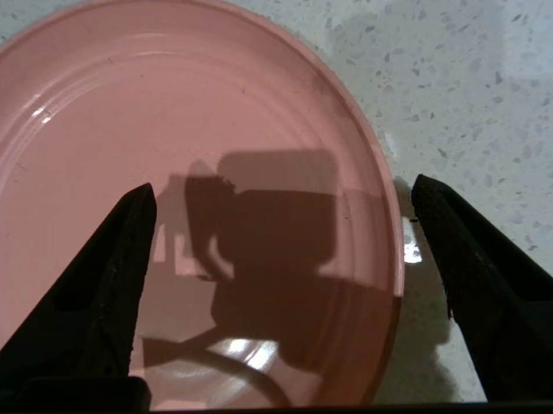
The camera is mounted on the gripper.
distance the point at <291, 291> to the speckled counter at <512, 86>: 113 millimeters
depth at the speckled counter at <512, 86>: 143 millimeters
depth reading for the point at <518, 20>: 146 millimeters
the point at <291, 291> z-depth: 143 millimeters
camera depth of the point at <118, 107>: 160 millimeters
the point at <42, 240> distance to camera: 164 millimeters
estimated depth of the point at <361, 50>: 155 millimeters
